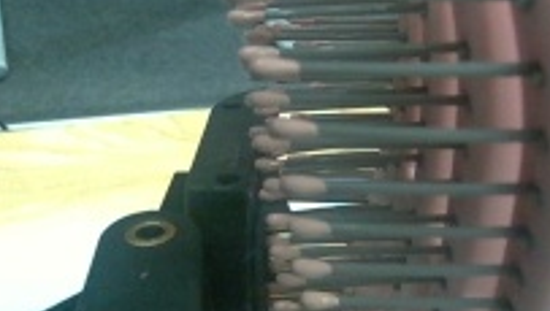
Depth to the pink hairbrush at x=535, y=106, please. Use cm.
The camera is 5.4 centimeters from the pink hairbrush at x=535, y=106.
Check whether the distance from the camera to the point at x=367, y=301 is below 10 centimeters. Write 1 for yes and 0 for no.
1
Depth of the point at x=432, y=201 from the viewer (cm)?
Looks like 6.6 centimeters.
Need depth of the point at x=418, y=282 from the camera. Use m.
It's about 0.069 meters away.
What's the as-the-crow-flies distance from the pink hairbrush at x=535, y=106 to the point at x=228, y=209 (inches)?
approx 1.7 inches
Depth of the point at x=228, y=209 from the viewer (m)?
I'd say 0.082 meters.
